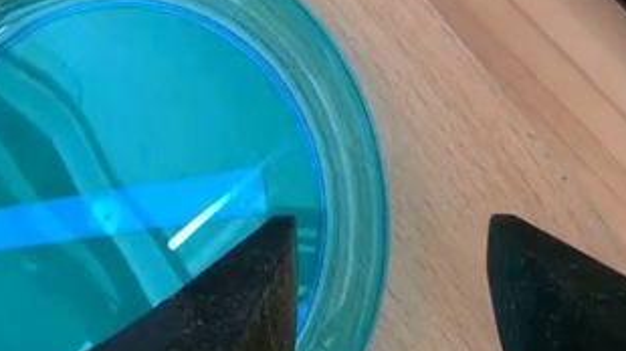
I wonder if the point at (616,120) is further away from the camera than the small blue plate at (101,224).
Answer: yes
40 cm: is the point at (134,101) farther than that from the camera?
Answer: no
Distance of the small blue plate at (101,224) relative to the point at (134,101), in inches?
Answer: 1.4 in
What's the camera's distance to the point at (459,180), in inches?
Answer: 6.6 in
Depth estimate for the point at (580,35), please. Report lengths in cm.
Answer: 29.9 cm
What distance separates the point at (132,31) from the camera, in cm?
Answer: 18.2 cm
